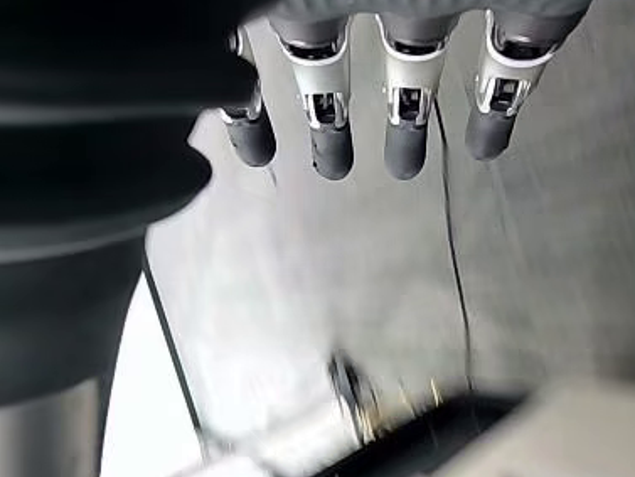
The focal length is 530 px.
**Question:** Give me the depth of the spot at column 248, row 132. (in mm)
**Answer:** Approximately 178mm.

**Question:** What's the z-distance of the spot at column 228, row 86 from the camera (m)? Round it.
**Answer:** Approximately 0.06m.

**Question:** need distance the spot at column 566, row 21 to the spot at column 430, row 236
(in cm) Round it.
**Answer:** Approximately 97cm.

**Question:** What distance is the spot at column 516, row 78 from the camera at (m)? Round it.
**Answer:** Approximately 0.13m.

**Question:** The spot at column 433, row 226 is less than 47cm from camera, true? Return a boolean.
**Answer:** False

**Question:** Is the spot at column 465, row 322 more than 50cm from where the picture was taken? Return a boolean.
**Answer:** True

